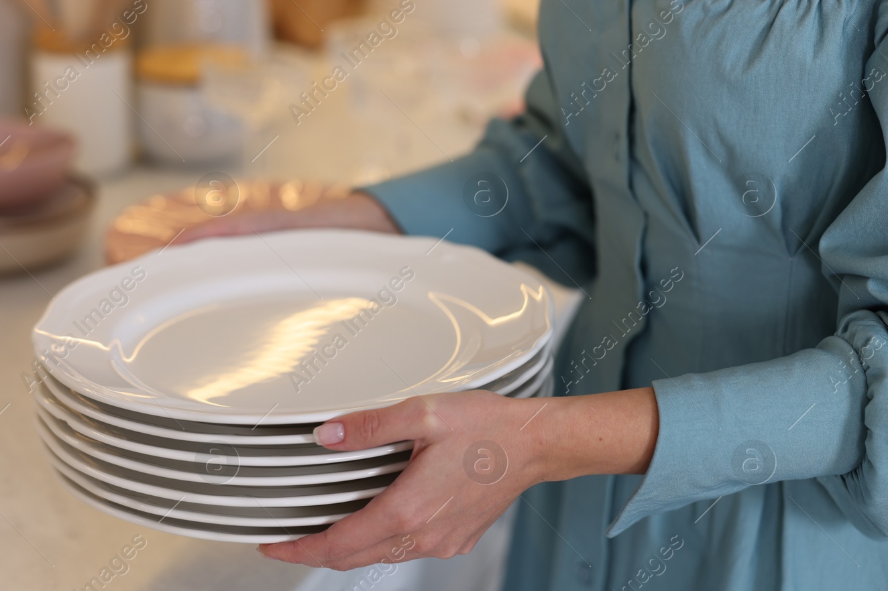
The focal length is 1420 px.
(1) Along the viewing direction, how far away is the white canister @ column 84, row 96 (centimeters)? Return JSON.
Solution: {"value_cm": 141.3}
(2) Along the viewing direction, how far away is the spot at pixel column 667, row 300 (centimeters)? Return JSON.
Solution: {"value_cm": 95.4}
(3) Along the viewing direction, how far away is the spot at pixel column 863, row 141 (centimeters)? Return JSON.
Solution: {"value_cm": 86.4}
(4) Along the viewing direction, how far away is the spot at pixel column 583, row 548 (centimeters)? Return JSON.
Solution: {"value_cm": 102.9}
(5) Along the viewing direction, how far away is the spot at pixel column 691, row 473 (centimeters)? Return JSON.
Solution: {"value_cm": 84.1}
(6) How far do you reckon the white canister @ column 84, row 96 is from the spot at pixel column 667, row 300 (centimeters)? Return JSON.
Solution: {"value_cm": 69.6}
